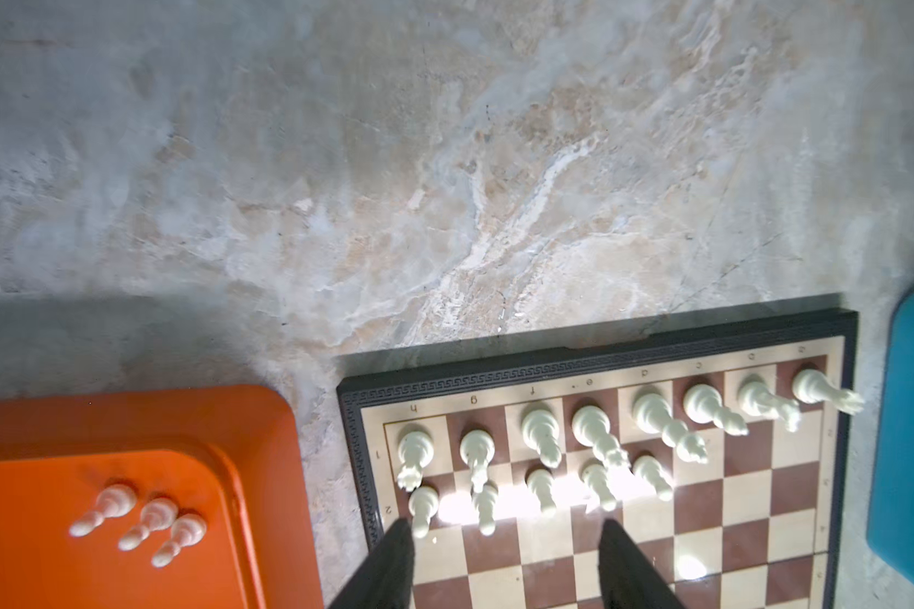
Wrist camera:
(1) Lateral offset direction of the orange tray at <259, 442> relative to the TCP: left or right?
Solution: left
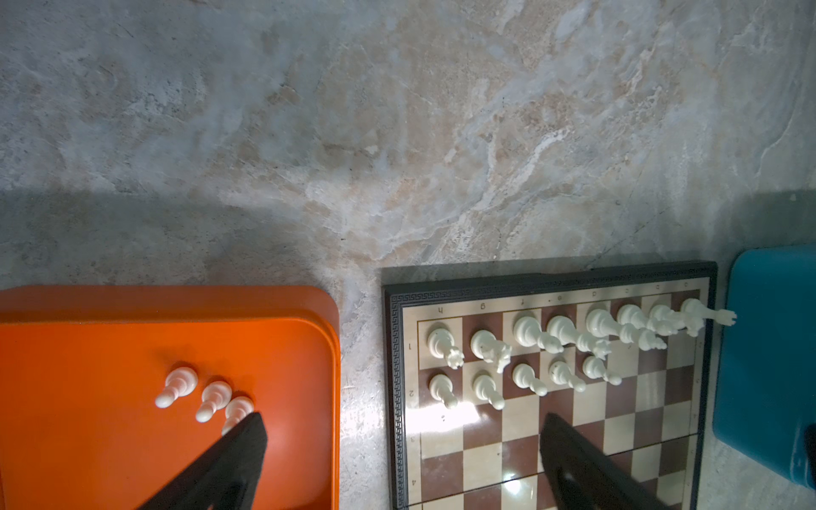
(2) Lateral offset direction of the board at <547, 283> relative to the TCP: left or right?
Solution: right
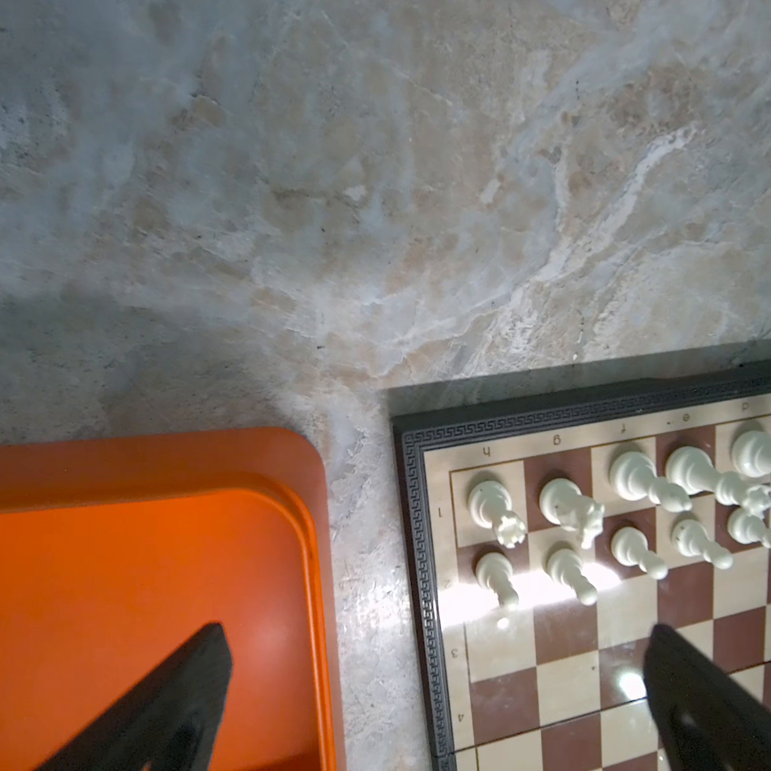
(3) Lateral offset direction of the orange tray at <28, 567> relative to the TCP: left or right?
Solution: left
